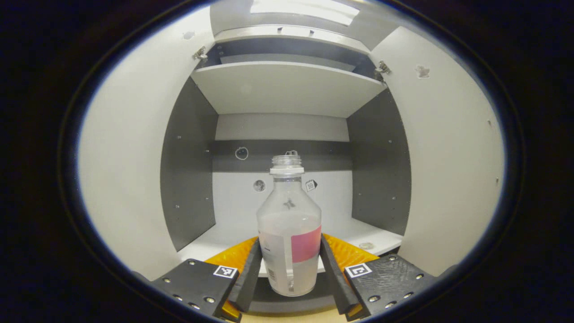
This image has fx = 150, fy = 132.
<question>Let me know whether the cabinet shelf located at (350, 233) is farther from the camera than 20 cm.</question>
<answer>Yes.</answer>
<question>depth check: the spot at pixel (303, 104) vs the spot at pixel (345, 133), which is farther</question>
<answer>spot at pixel (345, 133)</answer>
<question>In the actual world, the cabinet shelf located at (350, 233) is how far from the spot at pixel (224, 93) (centimetres)?</question>
<answer>58.9</answer>
<question>Pick the nearer of the spot at pixel (269, 187) and the spot at pixel (377, 201).</question>
<answer>spot at pixel (377, 201)</answer>
<question>Estimate the real-world distance between the spot at pixel (377, 201) and the spot at pixel (269, 187). (Unit: centimetres)</question>
<answer>34.5</answer>
<question>depth check: the spot at pixel (224, 93) vs the spot at pixel (187, 216), which is farther</question>
<answer>spot at pixel (224, 93)</answer>
